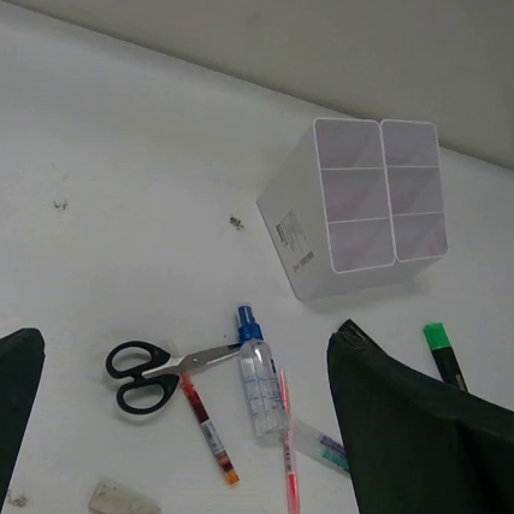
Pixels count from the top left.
### Would nudging the camera leftward bring the scissors @ (163, 365) closer to the middle of the view?
Yes

### Starting at the blue-capped bottle @ (257, 362) in the picture, which horizontal direction leads toward the scissors @ (163, 365), left or right?
Left

